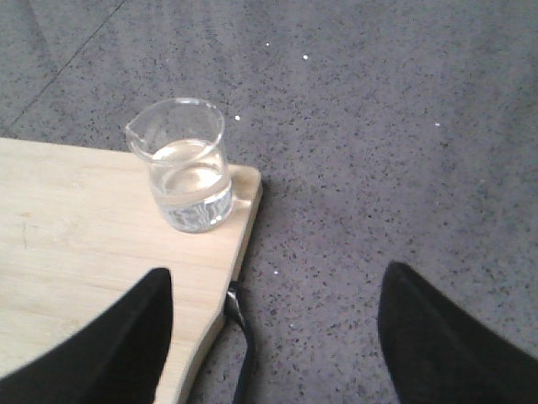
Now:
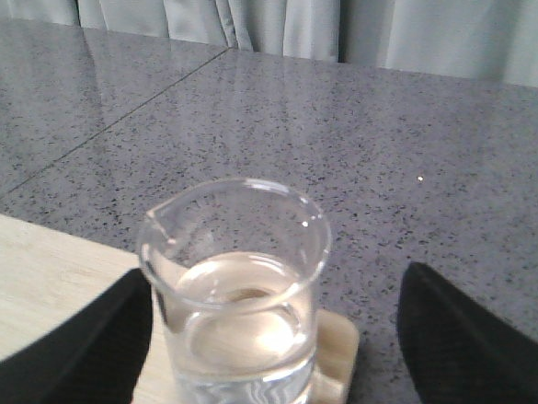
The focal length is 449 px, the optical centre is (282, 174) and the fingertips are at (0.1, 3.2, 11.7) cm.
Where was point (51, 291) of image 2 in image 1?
[75, 179]
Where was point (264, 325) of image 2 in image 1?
[199, 175]
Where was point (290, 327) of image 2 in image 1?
[213, 173]
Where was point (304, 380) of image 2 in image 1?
[228, 201]
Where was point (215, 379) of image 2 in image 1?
[178, 206]
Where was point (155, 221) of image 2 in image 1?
[131, 131]
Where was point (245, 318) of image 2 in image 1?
[186, 174]
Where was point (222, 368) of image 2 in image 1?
[181, 200]
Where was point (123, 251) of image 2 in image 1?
[111, 151]
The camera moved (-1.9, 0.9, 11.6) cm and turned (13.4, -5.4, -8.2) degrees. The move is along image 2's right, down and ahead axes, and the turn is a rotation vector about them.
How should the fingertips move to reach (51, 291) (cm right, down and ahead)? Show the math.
Same point in image 1: (75, 179)
Lens distortion: small
With the camera's turn undone = (75, 179) rotated by (-13.4, 5.4, 8.2) degrees = (114, 257)
Parallax in x = 114 - 51 = 63 px
Pixels from centre = 114 - 282 = -168 px
Depth = (focal length * move right - pixels from centre * move ahead) / parallax = (449 * (-1.9) - (-168) * 11.6) / 63 = (-853.1 - (-1948.8)) / 63 = 1095.7 / 63 = 17.4 cm
Right of the camera = (x - centre x) * depth / focal length = (51 - 282) * 17.4 / 449 = -9.0 cm
Down from the camera = (y - centre y) * depth / focal length = (291 - 174) * 17.4 / 449 = 4.5 cm
Offset = (right, down, depth) - fingertips = (-9.0, 4.5, 17.4) - (0.1, 3.2, 11.7) = (-9.1, 1.3, 5.7) cm
Is that point where the fingertips would close? no
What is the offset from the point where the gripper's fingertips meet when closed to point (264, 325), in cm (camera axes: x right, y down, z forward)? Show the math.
Same point in image 1: (199, 175)
Lens distortion: small
With the camera's turn undone = (199, 175) rotated by (-13.4, 5.4, 8.2) degrees = (234, 272)
Parallax in y = 272 - 325 = -53 px
Pixels from centre = 272 - 174 = 98 px
Depth = (focal length * move down - pixels from centre * move ahead) / parallax = (449 * 0.9 - 98 * 11.6) / (-53) = (404.1 - 1136.8) / (-53) = -732.7 / (-53) = 13.8 cm
Right of the camera = (x - centre x) * depth / focal length = (264 - 282) * 13.8 / 449 = -0.6 cm
Down from the camera = (y - centre y) * depth / focal length = (325 - 174) * 13.8 / 449 = 4.6 cm
Offset = (right, down, depth) - fingertips = (-0.6, 4.6, 13.8) - (0.1, 3.2, 11.7) = (-0.7, 1.4, 2.1) cm
Is that point where the fingertips would close? no
